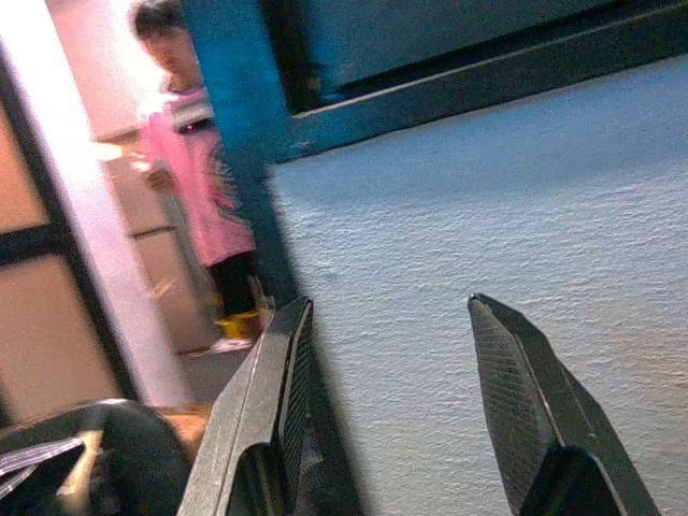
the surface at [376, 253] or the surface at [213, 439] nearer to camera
Checking the surface at [376, 253] against the surface at [213, 439], the one with less depth is the surface at [213, 439].

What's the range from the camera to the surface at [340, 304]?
The distance from the camera to the surface at [340, 304] is 28.0 cm.

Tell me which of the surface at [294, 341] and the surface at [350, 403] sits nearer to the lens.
Depth-wise, of the surface at [294, 341] and the surface at [350, 403], the nearer is the surface at [294, 341].

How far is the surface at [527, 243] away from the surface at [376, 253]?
The vector from the surface at [527, 243] to the surface at [376, 253] has a length of 8.6 cm.

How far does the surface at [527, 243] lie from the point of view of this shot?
Looking through the camera, the surface at [527, 243] is about 24.6 cm away.

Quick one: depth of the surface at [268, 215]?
Measured from the camera, the surface at [268, 215] is 27.5 cm away.

